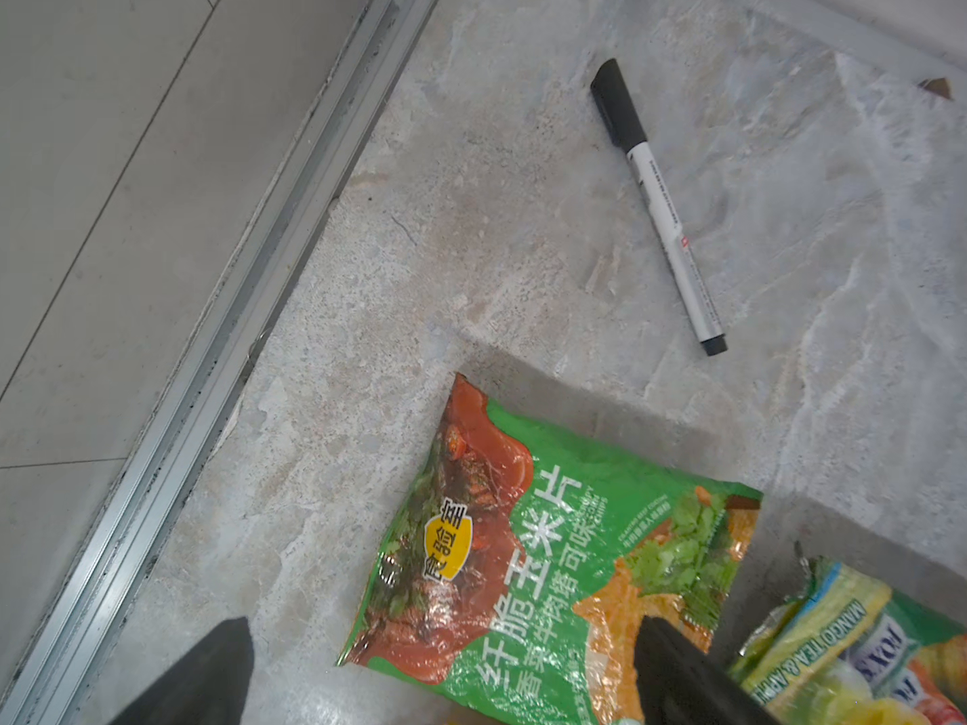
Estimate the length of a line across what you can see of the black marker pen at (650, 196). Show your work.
Actual span ≈ 14.2 cm
Opposite edges: (599, 66), (714, 355)
Apparent span = √((714 - 599)² + (355 - 66)²) = 311 px
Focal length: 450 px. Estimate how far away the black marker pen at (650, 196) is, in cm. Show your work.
Depth = focal length × actual span / apparent span = 450 × 14.2 / 311 = 20.5 cm
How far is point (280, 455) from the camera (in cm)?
22.4
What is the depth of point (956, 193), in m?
0.221
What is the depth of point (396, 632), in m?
0.196
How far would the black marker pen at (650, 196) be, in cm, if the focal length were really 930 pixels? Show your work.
Depth = focal length × actual span / apparent span = 930 × 14.2 / 311 = 42.5 cm
